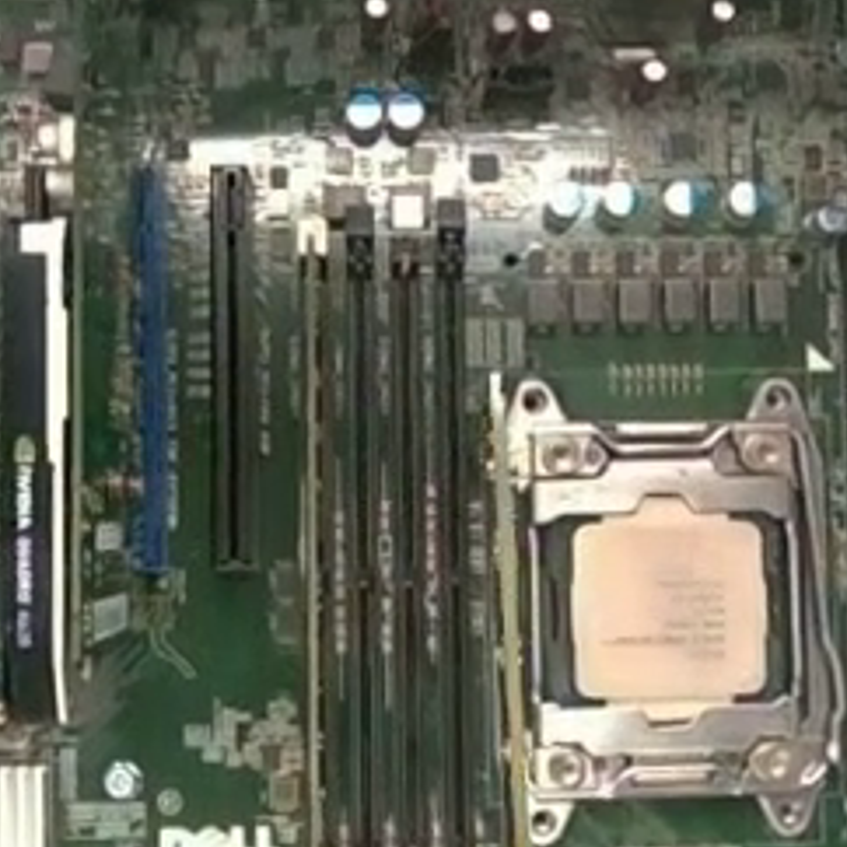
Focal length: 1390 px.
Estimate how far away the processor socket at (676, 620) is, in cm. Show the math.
True size ~ 8.3 cm
Endpoints: (664, 424), (687, 797)
Apparent size = sqrt((687 - 664)**2 + (797 - 424)**2) = 374 px
Depth = focal length * true size / apparent size = 1390 * 8.3 / 374 = 30.8 cm
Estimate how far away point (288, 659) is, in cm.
31.0
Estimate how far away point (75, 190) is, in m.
0.241
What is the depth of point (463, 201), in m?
0.301
